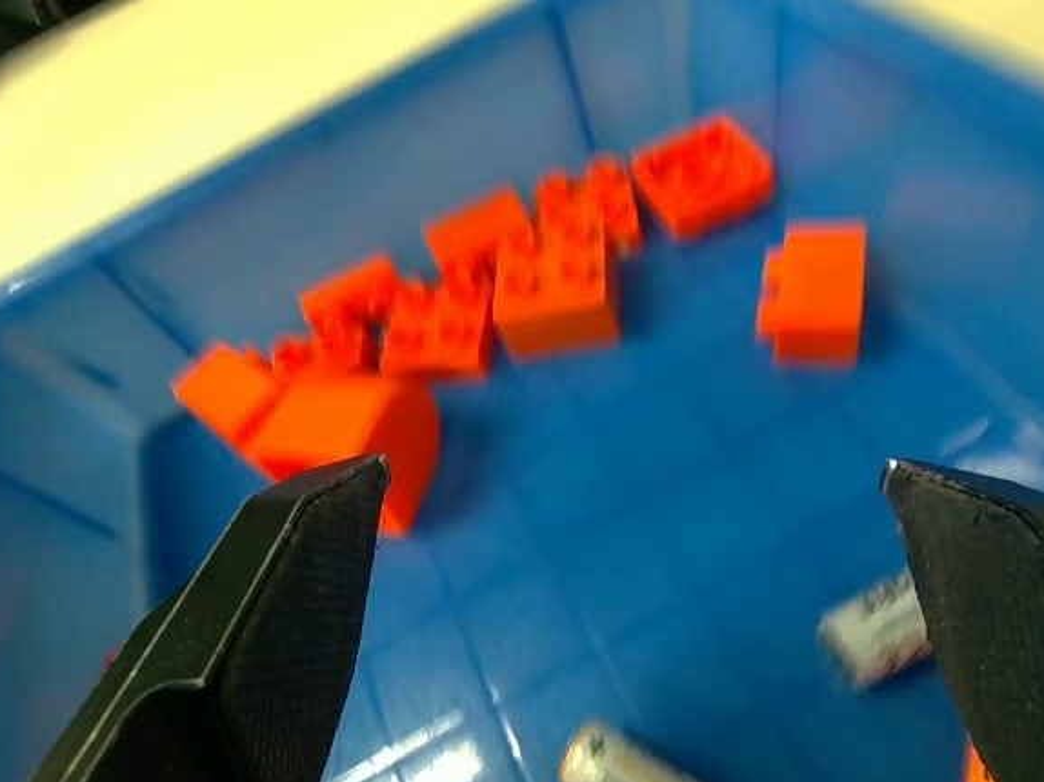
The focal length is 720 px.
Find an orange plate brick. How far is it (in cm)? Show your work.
Position in the image: (708, 173)
Endpoints: (648, 203), (763, 150)
Span in the image = sqrt((763 - 648)**2 + (203 - 150)**2) = 127 px
Physical span ~ 3.5 cm
Depth = focal length * physical span / span in the image = 720 * 3.5 / 127 = 19.8 cm
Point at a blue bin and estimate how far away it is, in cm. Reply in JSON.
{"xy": [652, 599], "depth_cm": 15.4}
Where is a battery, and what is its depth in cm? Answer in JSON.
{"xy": [877, 635], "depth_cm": 13.2}
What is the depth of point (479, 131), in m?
0.22
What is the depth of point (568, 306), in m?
0.19
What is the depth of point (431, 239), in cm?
22.3
